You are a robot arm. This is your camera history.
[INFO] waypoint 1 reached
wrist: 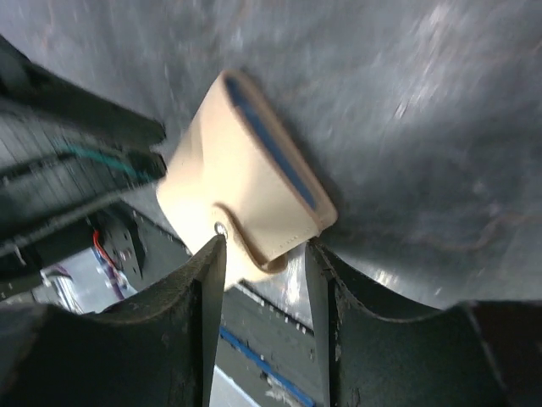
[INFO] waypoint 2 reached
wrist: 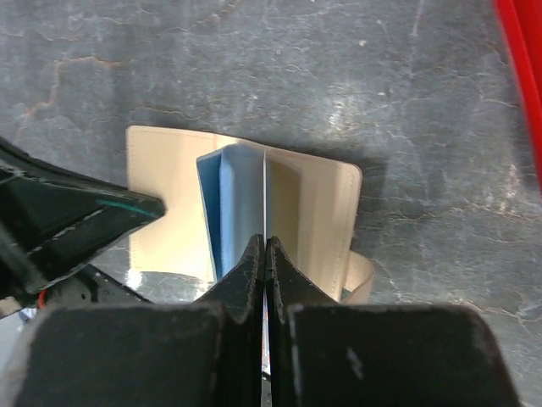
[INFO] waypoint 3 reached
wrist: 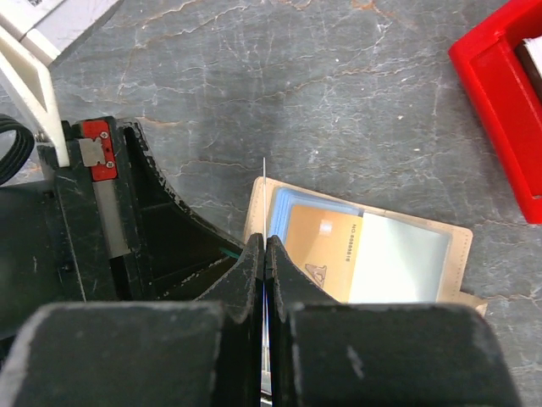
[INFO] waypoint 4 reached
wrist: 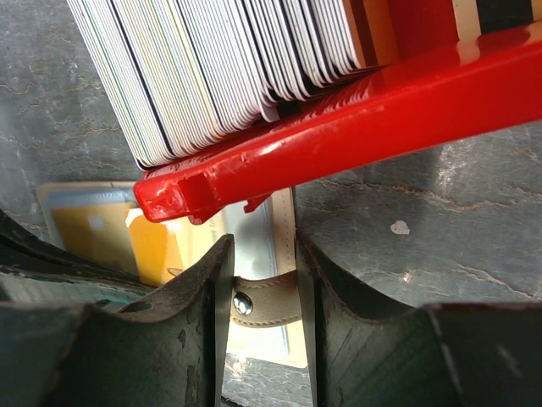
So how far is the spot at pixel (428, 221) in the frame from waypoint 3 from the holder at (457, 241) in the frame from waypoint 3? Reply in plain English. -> About 2.3 cm apart.
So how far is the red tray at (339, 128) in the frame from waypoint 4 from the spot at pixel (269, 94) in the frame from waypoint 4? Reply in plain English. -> 3.1 cm
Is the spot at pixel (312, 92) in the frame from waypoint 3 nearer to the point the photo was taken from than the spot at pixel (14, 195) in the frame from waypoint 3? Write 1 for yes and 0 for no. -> 0
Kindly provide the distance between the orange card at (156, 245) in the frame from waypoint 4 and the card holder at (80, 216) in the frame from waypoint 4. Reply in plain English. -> My estimate is 6.5 cm.
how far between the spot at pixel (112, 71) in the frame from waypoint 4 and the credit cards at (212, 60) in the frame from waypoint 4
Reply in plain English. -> It's about 3.3 cm.
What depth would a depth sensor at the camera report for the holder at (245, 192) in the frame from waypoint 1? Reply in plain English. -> Its depth is about 14.4 cm.
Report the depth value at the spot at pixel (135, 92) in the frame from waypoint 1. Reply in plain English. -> Looks like 20.8 cm.
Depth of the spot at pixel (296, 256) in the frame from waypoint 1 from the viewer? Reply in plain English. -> Roughly 16.6 cm from the viewpoint.
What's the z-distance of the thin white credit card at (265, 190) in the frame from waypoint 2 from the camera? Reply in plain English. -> Looks like 16.4 cm.
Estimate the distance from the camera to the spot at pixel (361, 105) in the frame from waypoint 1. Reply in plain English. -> I'd estimate 11.2 cm.
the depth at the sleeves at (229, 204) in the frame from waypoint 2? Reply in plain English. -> Depth: 16.0 cm.
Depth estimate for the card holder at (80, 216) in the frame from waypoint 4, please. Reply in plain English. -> Close to 20.3 cm.
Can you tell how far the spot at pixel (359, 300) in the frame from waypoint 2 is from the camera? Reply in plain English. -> It's about 18.0 cm away.
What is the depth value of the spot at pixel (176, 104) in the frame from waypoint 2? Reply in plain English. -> Approximately 21.9 cm.
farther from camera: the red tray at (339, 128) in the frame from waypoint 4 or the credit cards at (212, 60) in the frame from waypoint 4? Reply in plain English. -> My answer is the credit cards.
